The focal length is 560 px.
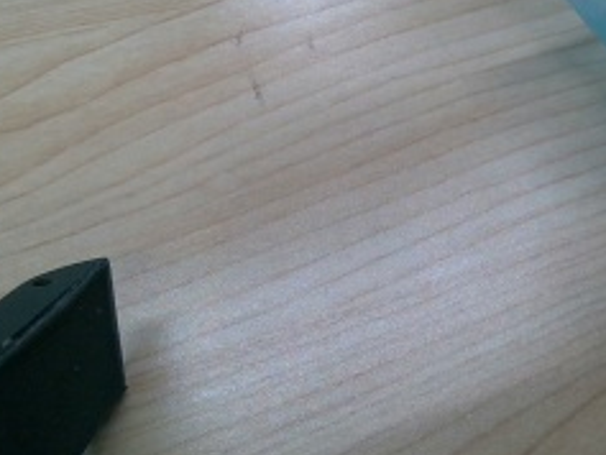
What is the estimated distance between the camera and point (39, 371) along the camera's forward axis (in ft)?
0.23

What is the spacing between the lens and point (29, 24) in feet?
0.48

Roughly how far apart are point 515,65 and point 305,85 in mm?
50

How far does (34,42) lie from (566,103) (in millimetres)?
129

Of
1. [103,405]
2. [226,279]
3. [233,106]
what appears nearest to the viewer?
[103,405]

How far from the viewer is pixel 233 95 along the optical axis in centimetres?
13.1

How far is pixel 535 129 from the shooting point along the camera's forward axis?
0.397 feet

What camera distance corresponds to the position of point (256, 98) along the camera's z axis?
13.0 cm

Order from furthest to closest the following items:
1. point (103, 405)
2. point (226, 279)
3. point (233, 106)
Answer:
point (233, 106) → point (226, 279) → point (103, 405)

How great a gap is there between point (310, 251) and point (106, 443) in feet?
0.17

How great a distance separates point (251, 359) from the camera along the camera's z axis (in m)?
0.10

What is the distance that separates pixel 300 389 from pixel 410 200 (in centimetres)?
4.5

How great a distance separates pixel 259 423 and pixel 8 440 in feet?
0.14

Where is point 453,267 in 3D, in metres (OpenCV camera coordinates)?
(0.030, 0.008, 0.107)

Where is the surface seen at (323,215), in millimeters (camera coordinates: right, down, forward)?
(4, -2, 115)

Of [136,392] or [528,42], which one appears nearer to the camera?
[136,392]

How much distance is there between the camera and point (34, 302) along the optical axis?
0.07m

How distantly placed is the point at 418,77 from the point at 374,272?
5.1 centimetres

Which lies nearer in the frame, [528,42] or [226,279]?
[226,279]

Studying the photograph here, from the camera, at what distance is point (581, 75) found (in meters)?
0.13

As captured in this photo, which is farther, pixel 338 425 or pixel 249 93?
pixel 249 93

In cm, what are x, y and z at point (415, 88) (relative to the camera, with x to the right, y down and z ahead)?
(2.6, -3.2, 12.9)

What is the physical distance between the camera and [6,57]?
5.56 inches
